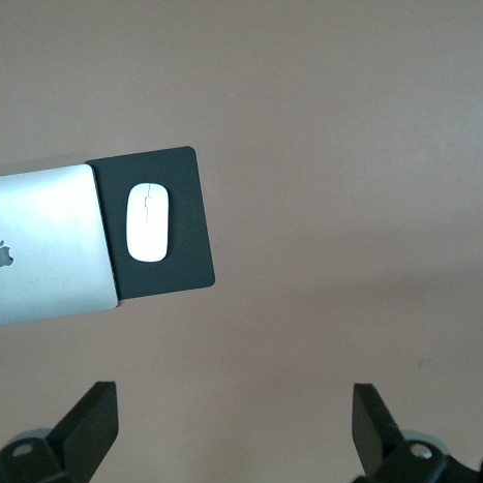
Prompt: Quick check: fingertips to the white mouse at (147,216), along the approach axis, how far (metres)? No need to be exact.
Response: 0.41 metres

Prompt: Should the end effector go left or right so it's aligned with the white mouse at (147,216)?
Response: Left

